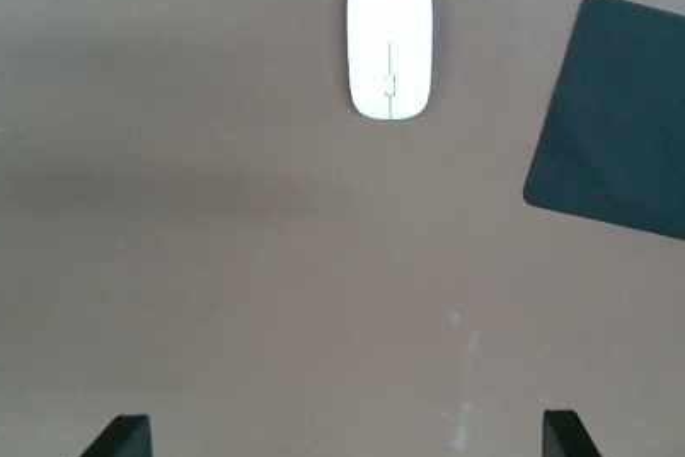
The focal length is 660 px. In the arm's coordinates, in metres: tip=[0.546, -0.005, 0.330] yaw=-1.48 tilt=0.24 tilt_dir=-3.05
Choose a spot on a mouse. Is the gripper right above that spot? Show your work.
Mouse: at (387, 41)
Going straight down, the gripper lands at: (375, 115)
Offset right in the picture ~ 0.010 m
Offset up in the picture ~ 0.052 m
Picture right, in the arm's axes = (cos(yaw), sin(yaw)) = (cos(-1.48), sin(-1.48)) = (0.091, -0.996)
Picture up, in the arm's axes = (-sin(yaw), cos(yaw)) = (0.996, 0.091)
Move = offset right * picture right + offset up * picture up = 0.010 * (0.091, -0.996) + 0.052 * (0.996, 0.091) = (0.053, -0.005) m
New position = tip + move = (0.546, -0.005) + (0.053, -0.005) = (0.599, -0.010) m
Length of the move = sqrt(0.053**2 + (-0.005)**2) = 0.053 m
Lined up (within 0.02 m)? 0.053 >= 0.02, so no
